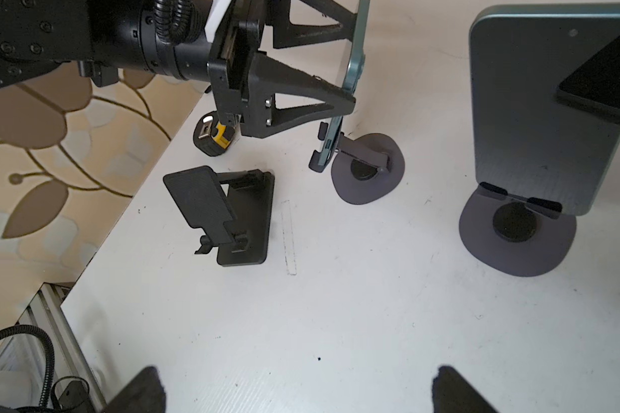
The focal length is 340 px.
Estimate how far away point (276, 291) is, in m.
0.379
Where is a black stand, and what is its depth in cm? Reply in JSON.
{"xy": [231, 215], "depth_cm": 36.4}
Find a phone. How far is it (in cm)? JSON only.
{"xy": [562, 61], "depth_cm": 15.4}
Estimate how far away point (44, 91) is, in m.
0.498
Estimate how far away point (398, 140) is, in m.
0.384
